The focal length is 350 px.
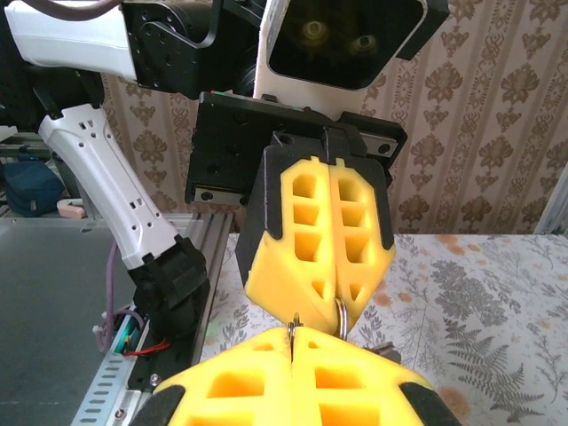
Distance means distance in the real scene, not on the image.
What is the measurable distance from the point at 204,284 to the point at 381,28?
1.609 ft

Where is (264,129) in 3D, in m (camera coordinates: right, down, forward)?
(-0.009, -0.035, 0.144)

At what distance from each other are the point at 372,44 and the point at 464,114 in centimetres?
64.1

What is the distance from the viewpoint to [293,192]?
0.128 m

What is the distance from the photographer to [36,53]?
32.6 centimetres

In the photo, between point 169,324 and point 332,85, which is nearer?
point 332,85

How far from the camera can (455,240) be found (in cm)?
70.9

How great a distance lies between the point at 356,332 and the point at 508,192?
508 millimetres

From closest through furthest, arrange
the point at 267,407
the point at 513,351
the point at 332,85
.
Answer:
the point at 267,407
the point at 332,85
the point at 513,351

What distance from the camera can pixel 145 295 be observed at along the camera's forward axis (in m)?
0.421

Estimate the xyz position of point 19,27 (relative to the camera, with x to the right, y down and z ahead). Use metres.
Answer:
(-0.242, -0.168, 0.312)

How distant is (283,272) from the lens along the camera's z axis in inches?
4.42

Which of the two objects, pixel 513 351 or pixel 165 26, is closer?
pixel 165 26

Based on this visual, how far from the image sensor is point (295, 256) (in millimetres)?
113

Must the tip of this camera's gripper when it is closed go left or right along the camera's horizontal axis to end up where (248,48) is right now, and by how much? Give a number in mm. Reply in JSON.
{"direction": "left", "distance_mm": 27}

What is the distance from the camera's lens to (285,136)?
0.140 m

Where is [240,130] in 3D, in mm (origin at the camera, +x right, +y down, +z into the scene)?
(-19, -34, 142)

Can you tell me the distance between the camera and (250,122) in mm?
140

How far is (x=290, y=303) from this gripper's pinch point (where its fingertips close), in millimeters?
24

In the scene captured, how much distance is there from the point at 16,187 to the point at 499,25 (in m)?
1.016

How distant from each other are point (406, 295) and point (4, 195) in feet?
3.111

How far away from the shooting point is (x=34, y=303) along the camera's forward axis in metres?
0.552

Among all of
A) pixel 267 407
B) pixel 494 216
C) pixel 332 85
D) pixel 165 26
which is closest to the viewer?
pixel 267 407

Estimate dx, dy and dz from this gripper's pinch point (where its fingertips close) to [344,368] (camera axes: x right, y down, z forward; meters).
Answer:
(0.011, -0.003, -0.022)

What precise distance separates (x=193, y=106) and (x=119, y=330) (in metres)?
0.411

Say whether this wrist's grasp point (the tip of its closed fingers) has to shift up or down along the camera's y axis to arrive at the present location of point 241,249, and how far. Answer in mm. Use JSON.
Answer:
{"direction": "up", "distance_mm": 20}

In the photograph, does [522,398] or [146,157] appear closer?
[522,398]
